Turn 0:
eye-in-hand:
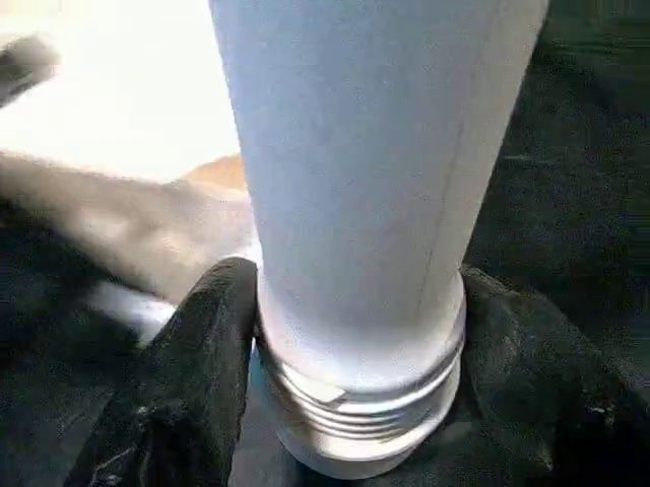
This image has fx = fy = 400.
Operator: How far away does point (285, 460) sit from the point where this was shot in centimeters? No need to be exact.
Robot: Point (285, 460) sits about 13 centimetres away.
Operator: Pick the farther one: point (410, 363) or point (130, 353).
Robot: The farther one is point (130, 353).
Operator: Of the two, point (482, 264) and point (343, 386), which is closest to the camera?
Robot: That would be point (343, 386).
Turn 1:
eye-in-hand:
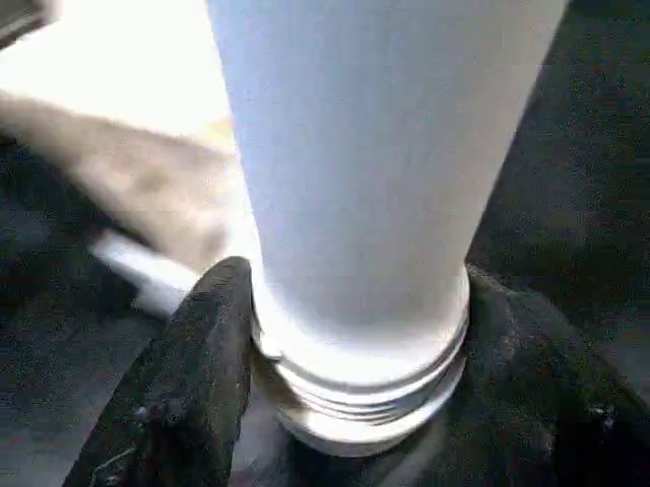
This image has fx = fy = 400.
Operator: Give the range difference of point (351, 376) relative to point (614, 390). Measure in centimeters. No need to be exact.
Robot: The gap is 2 centimetres.
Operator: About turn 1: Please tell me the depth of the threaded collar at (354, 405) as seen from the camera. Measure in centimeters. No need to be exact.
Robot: Estimated at 9 centimetres.
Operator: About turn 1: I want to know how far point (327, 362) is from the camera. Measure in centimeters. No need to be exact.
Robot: Maybe 9 centimetres.
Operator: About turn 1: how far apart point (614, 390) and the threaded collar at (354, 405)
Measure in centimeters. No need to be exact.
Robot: About 5 centimetres apart.
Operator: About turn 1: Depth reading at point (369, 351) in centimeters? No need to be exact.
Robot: About 8 centimetres.
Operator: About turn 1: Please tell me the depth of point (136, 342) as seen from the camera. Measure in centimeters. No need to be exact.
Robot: That's 14 centimetres.
